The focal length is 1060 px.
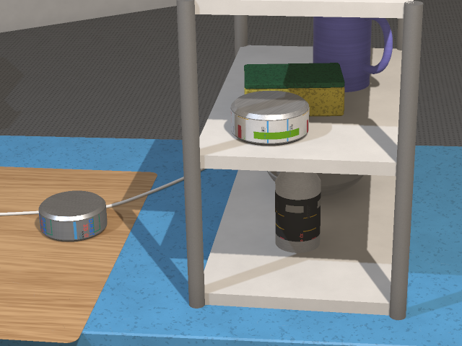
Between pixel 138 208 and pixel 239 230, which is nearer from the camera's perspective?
pixel 239 230

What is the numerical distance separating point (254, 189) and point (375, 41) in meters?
3.007

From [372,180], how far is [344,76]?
0.727ft

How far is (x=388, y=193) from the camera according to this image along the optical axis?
4.588ft

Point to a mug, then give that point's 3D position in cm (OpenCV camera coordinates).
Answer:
(350, 47), at (14.1, -14.8, 125.1)

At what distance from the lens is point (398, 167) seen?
1.072 m

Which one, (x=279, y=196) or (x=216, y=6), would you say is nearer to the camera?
(x=216, y=6)

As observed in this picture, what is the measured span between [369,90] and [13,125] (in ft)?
7.943

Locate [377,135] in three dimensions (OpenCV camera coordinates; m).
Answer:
(0.158, -0.041, 1.145)

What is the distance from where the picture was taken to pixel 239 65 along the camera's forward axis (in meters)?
1.374

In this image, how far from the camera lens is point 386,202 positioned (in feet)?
4.510

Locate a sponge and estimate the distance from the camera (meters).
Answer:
(302, 83), 1.183 meters

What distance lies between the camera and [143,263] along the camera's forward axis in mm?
1267

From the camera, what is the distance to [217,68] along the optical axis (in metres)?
4.044

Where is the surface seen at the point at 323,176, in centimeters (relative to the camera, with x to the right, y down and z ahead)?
(12.6, 0.5, 144.2)

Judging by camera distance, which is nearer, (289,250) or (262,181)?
(289,250)

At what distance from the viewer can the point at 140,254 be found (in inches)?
50.69

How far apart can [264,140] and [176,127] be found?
2.381 metres

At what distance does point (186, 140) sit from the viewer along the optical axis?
109.0cm
